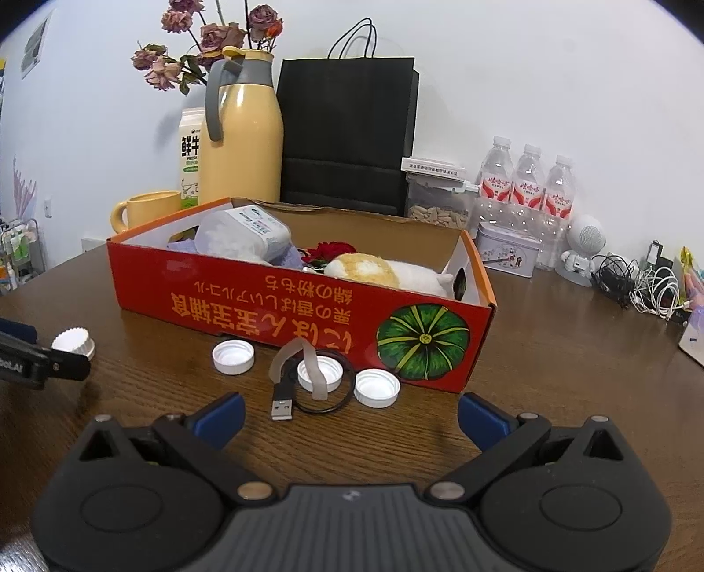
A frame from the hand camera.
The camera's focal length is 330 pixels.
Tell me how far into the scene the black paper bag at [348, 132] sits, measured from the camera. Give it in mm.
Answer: 489
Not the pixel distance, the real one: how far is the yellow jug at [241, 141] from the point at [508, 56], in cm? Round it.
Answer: 52
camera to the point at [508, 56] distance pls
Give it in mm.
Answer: 423
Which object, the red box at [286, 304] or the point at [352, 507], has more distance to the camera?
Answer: red box at [286, 304]
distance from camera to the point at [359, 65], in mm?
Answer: 430
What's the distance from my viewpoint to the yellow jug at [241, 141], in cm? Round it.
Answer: 40
